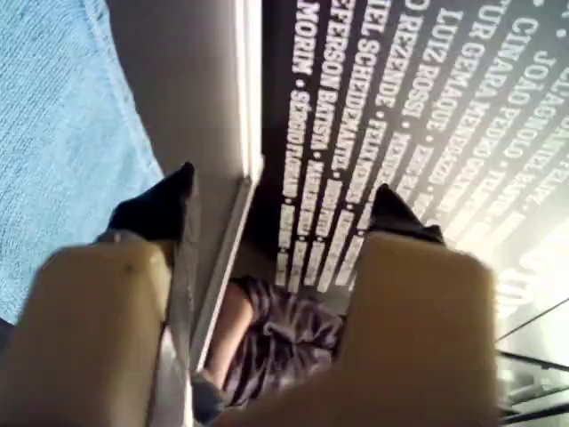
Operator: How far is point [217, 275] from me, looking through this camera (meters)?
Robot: The camera is 0.745 m from point [217, 275].
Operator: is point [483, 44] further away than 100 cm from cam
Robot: No.
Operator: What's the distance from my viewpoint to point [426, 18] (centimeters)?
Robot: 57.6 cm from the camera.
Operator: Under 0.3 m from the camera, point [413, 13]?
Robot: No.
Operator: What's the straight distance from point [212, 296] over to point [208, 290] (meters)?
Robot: That's roughly 0.012 m.
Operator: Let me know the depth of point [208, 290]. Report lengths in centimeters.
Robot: About 72.8 cm.
